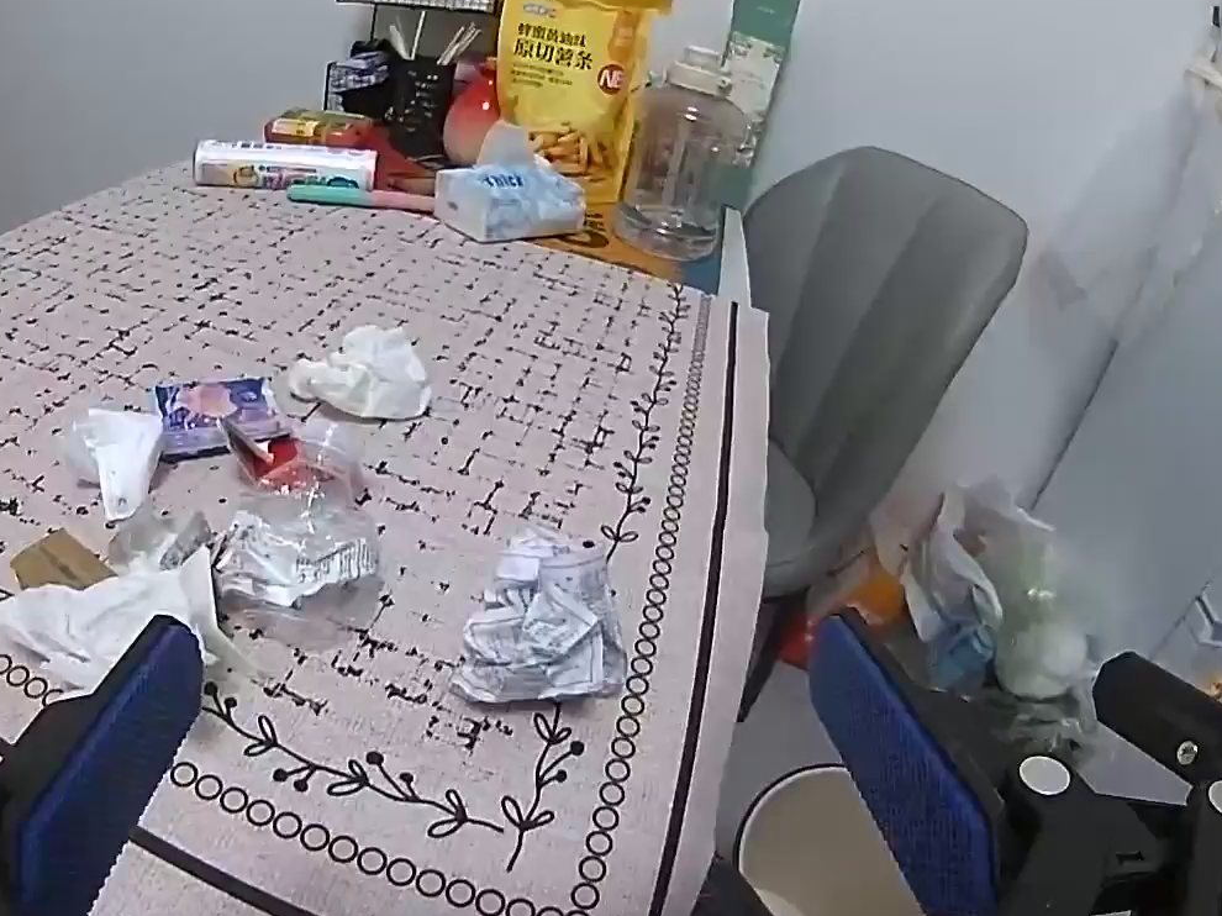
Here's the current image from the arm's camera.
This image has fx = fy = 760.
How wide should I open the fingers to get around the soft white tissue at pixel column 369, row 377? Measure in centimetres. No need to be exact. ~6cm
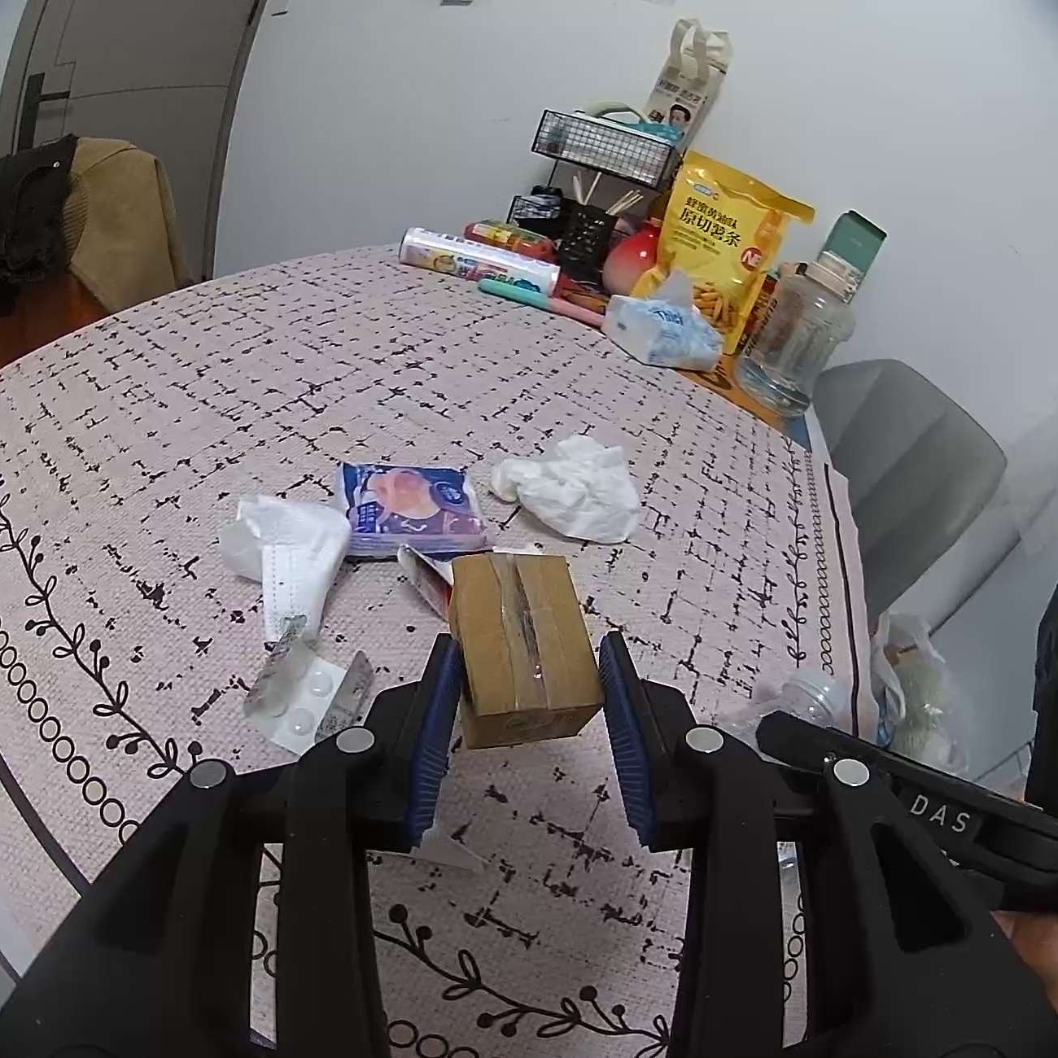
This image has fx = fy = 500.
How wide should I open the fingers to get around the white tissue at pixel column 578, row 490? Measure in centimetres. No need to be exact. ~6cm
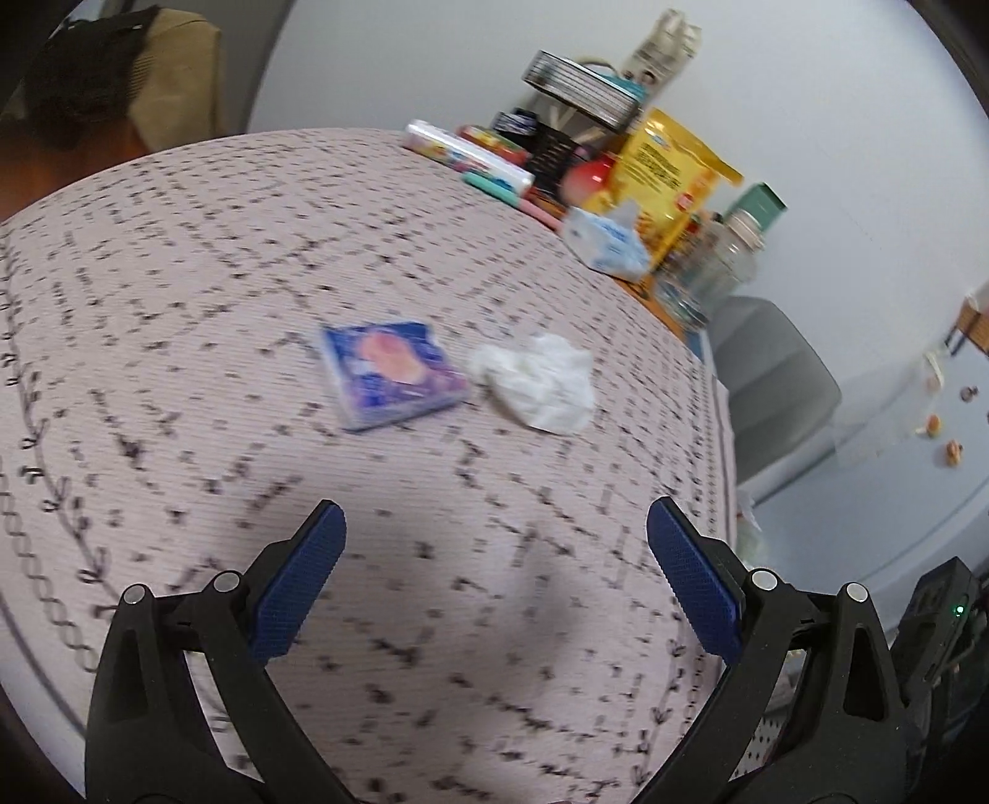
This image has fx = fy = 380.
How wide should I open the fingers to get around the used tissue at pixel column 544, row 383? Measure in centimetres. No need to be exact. ~8cm
